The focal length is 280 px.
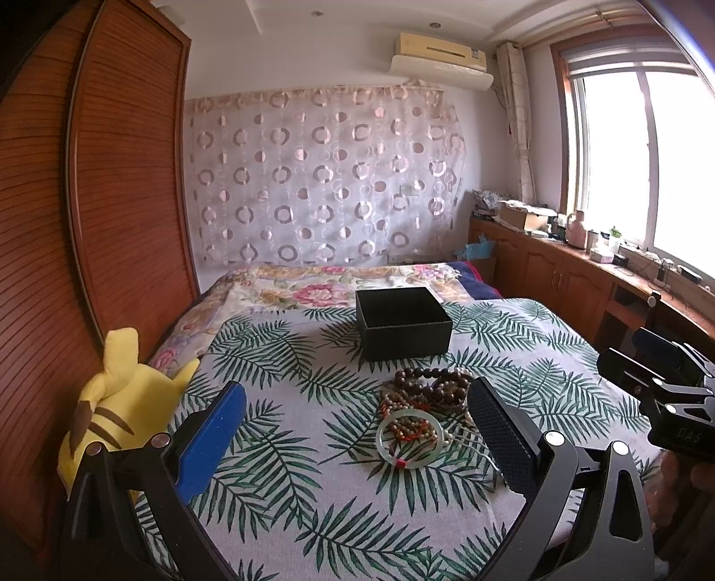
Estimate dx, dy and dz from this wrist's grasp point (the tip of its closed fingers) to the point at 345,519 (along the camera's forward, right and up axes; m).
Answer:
(0.053, -0.009, -0.151)

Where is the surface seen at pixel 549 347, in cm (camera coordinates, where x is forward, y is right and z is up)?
(39.2, 33.7, -7.4)

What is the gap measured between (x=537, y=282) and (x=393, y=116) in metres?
1.633

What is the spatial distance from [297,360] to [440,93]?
7.925 feet

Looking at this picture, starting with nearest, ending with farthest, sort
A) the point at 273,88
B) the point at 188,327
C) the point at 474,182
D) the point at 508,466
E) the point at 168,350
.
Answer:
1. the point at 508,466
2. the point at 168,350
3. the point at 188,327
4. the point at 273,88
5. the point at 474,182

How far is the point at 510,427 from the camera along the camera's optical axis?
2.84 inches

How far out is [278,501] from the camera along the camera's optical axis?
197 mm

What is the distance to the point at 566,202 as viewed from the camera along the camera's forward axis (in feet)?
4.881

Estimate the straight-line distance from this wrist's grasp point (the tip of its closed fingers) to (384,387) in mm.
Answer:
224

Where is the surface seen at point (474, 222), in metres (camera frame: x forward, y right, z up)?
(2.152, 1.020, 0.707)

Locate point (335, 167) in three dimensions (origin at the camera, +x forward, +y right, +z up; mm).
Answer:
(1942, -163, 1059)

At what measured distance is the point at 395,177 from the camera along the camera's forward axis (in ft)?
6.630

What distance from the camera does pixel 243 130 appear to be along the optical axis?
1696 millimetres

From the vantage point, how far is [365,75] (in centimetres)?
162.5

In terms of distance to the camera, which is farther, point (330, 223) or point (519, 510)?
point (330, 223)

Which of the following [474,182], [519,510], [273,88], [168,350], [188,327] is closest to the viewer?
[519,510]

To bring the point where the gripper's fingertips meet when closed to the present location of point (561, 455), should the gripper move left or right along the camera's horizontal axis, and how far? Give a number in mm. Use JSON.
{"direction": "right", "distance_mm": 58}

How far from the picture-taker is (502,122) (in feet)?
6.090

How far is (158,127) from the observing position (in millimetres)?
748

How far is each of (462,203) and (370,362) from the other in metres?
2.221

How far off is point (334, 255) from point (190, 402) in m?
2.021

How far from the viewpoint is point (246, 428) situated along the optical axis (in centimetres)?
27.4

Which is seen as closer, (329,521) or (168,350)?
(329,521)

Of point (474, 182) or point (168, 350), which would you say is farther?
point (474, 182)

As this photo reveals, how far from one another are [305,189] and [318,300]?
46.78 inches

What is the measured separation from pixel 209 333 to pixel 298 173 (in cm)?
154.5

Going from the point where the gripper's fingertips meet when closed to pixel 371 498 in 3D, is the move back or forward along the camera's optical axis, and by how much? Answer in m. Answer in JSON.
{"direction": "forward", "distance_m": 0.073}
